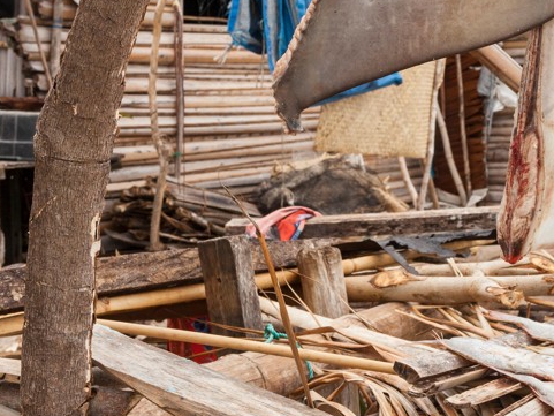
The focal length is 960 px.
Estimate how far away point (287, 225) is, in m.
4.04
